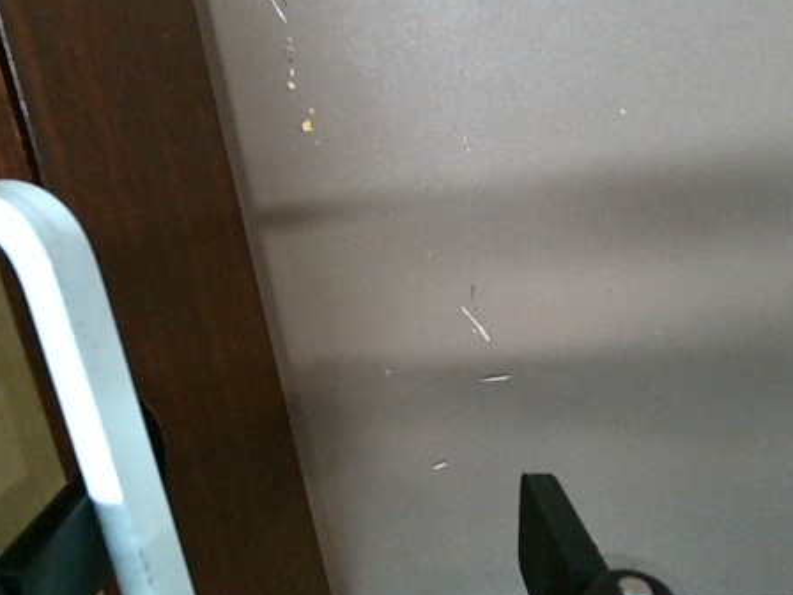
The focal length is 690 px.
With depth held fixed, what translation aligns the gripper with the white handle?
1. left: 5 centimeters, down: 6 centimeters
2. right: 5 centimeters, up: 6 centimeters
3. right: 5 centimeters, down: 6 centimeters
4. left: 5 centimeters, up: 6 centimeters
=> 4.
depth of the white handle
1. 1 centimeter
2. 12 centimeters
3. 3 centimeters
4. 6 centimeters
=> 2.
